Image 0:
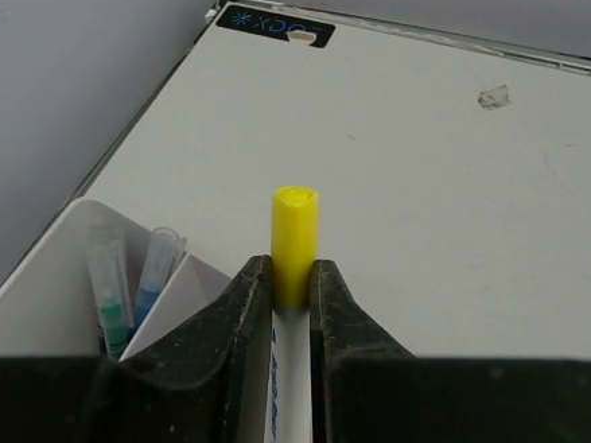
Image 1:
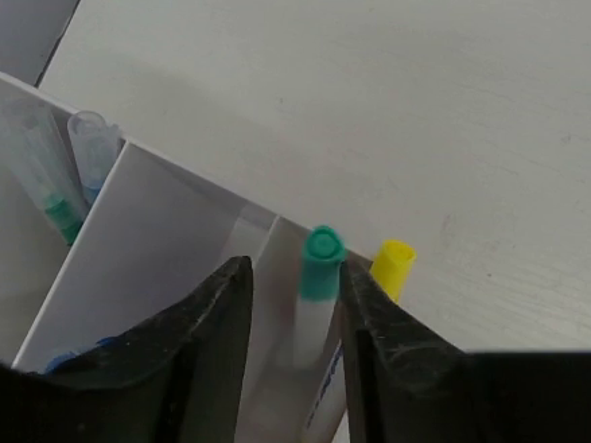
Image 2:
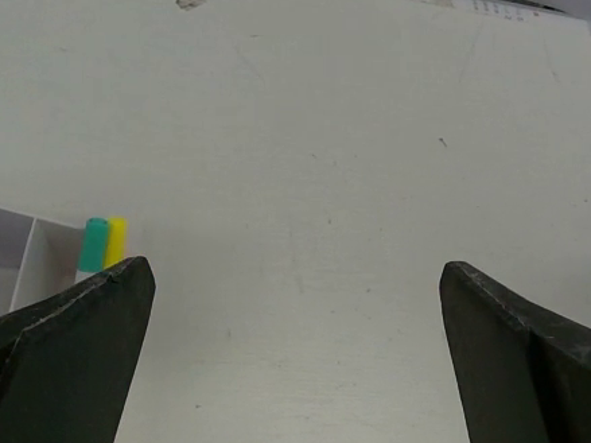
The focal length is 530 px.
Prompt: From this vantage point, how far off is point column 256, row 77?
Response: 466 mm.

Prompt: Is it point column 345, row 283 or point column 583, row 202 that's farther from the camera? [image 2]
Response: Point column 583, row 202.

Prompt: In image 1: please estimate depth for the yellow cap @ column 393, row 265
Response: 173 mm.

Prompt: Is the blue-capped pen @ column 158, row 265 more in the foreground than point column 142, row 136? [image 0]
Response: Yes.

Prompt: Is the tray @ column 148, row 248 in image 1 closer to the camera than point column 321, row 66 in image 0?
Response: Yes.

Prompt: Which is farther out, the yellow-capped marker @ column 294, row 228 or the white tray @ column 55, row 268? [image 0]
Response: The white tray.

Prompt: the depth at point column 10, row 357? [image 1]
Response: 221 mm.

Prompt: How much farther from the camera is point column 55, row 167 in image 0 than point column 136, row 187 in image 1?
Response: 237 mm.

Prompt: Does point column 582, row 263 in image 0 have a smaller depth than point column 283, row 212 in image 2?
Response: Yes.

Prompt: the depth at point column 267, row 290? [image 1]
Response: 196 mm.

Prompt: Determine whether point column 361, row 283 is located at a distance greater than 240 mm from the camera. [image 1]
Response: No.

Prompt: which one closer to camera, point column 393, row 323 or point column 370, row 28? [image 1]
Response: Point column 393, row 323.

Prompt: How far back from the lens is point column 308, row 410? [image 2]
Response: 371 mm.

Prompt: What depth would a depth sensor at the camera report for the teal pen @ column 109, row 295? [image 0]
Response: 234 mm.

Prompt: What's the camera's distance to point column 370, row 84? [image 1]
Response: 275 mm.

